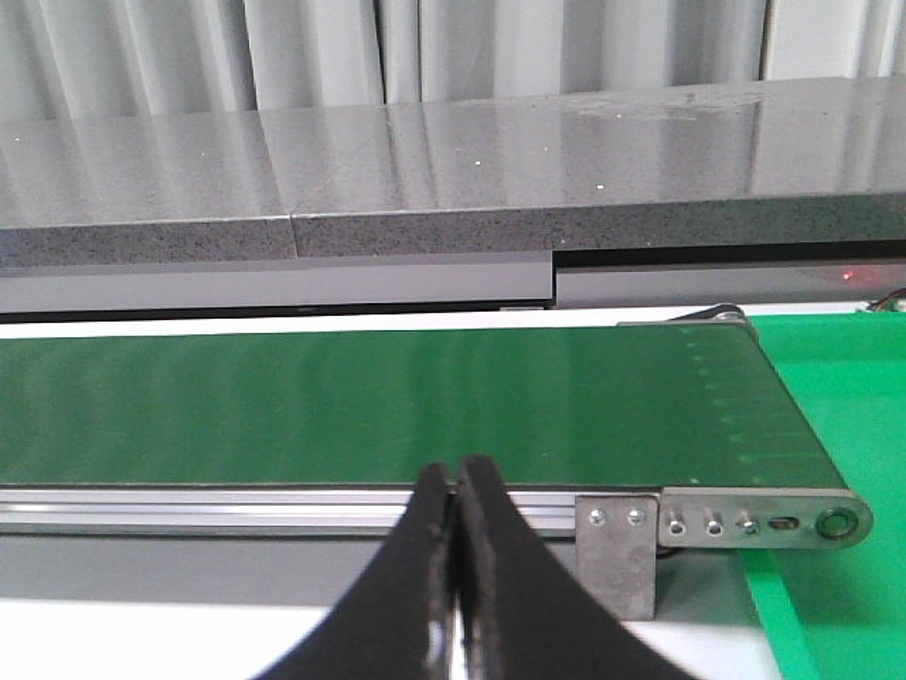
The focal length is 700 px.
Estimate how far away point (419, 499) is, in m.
0.098
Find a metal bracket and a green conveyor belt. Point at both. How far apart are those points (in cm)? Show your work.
Metal bracket: pixel (615, 524), depth ≈ 29.1 cm
Green conveyor belt: pixel (841, 364), depth ≈ 48.4 cm
Difference in the image plane ≈ 20.9 cm
Depth difference = 48.4 − 29.1 = 19.3 cm
Total distance = √(difference in the image plane² + depth difference²) = √(20.9² + 19.3²) = 28.4 cm
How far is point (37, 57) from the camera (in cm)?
125.7
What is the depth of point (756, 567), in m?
0.294
